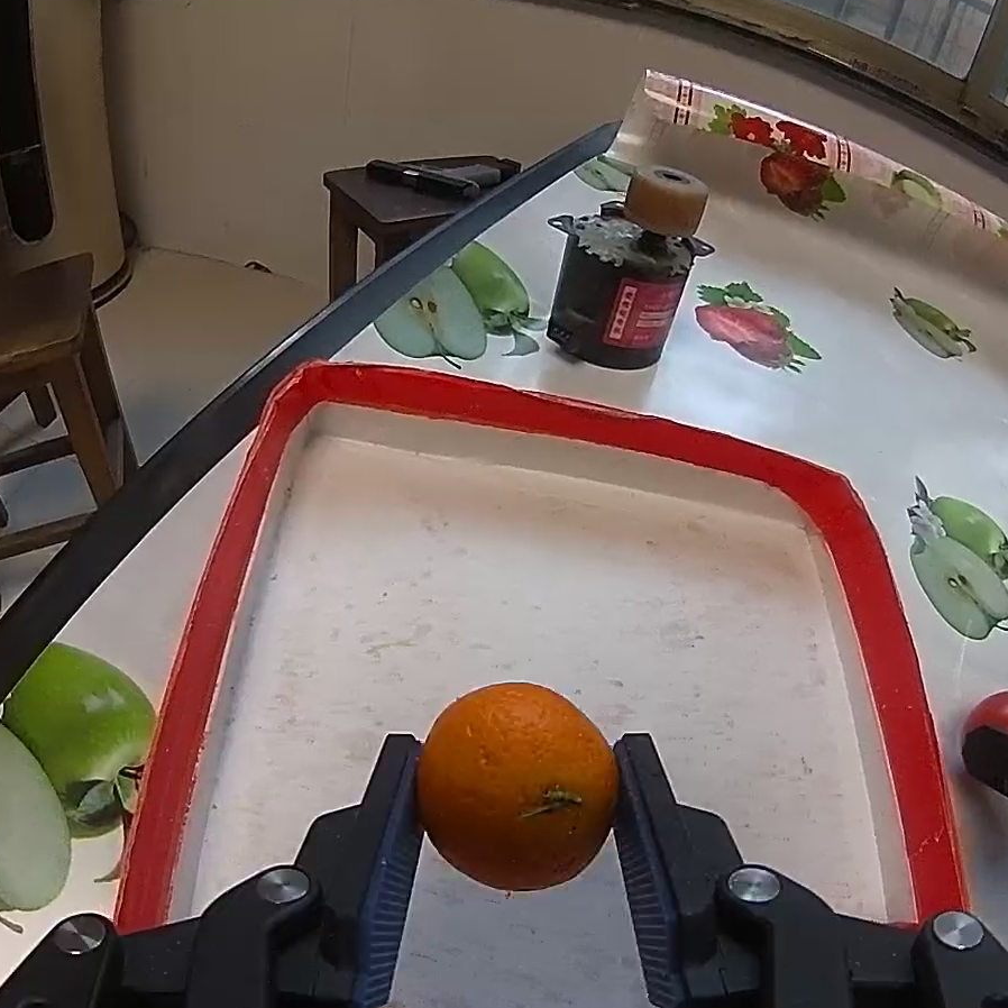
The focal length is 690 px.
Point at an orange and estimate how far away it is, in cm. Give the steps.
Pixel: (515, 773)
Opposite edges: (418, 786), (616, 786)
Size in pixels = 616 - 418 = 198 px
Actual size ≈ 3.1 cm
Depth = focal length * actual size / size in pixels = 690 * 3.1 / 198 = 10.8 cm
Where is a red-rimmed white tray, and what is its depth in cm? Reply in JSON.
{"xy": [422, 535], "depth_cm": 21.4}
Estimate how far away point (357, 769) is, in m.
0.168
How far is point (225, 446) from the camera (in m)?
0.224
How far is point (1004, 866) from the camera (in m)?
0.183
